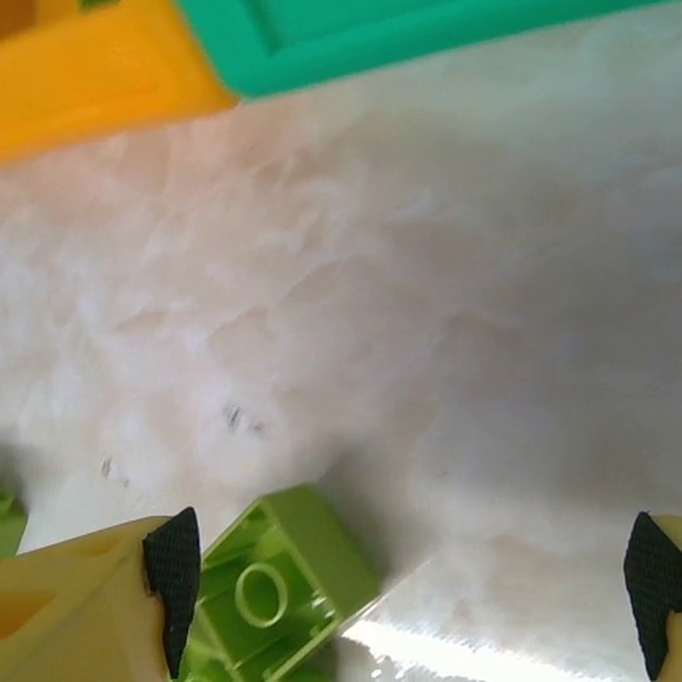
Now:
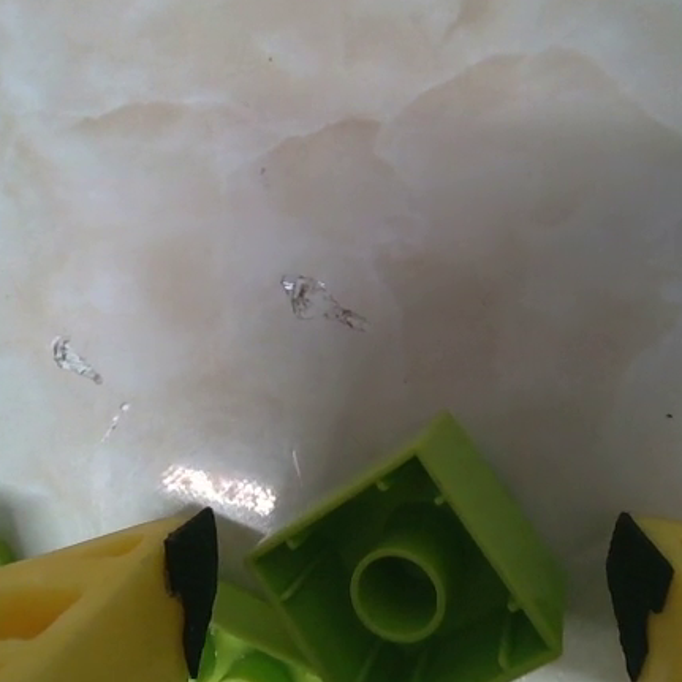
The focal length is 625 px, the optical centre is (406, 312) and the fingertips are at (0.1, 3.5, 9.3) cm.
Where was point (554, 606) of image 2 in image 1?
[354, 600]
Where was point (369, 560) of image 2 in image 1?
[246, 573]
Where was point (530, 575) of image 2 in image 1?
[336, 576]
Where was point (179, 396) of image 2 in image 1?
[171, 488]
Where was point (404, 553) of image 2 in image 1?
[261, 565]
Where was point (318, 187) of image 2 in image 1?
[239, 350]
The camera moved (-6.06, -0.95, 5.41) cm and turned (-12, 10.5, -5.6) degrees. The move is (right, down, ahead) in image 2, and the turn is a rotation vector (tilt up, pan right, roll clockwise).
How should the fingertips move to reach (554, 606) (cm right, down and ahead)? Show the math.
Same point in image 1: (354, 600)
Lens distortion: small
Without the rotation = (354, 600) rotated by (12, -10.5, 5.6) degrees = (222, 449)
Disparity in x = 222 - 554 = -332 px
Pixels from centre = 222 - 406 = -184 px
Depth = (focal length * move right - pixels from centre * move ahead) / disparity = (625 * (-6.06) - (-184) * 5.41) / (-332) = (-3787.5 - (-995.44)) / (-332) = -2792.06 / (-332) = 8.4 cm
Right of the camera = (x - centre x) * depth / focal length = (554 - 406) * 8.4 / 625 = 2.0 cm
Down from the camera = (y - centre y) * depth / focal length = (606 - 312) * 8.4 / 625 = 4.0 cm
Offset = (right, down, depth) - fingertips = (2.0, 4.0, 8.4) - (0.1, 3.5, 9.3) = (1.9, 0.5, -0.9) cm
Would the fingertips close on that exact spot? yes
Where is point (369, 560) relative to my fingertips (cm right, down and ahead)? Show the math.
Same point in image 1: (246, 573)
Lens distortion: small
Without the rotation = (246, 573) rotated by (12, -10.5, 5.6) degrees = (111, 420)
Disparity in x = 111 - 369 = -258 px
Pixels from centre = 111 - 406 = -295 px
Depth = (focal length * move right - pixels from centre * move ahead) / disparity = (625 * (-6.06) - (-295) * 5.41) / (-258) = (-3787.5 - (-1595.95)) / (-258) = -2191.55 / (-258) = 8.5 cm
Right of the camera = (x - centre x) * depth / focal length = (369 - 406) * 8.5 / 625 = -0.5 cm
Down from the camera = (y - centre y) * depth / focal length = (560 - 312) * 8.5 / 625 = 3.4 cm
Offset = (right, down, depth) - fingertips = (-0.5, 3.4, 8.5) - (0.1, 3.5, 9.3) = (-0.6, -0.1, -0.8) cm
Would the fingertips close on that exact spot? yes
